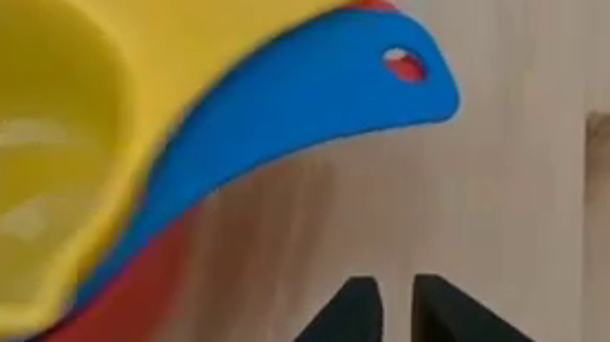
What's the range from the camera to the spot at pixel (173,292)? 169 millimetres.
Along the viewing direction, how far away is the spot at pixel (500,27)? 207 millimetres.
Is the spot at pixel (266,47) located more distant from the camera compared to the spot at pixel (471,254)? No.
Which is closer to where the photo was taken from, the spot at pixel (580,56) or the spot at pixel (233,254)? The spot at pixel (233,254).
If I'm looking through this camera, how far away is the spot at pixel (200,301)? 169 millimetres.
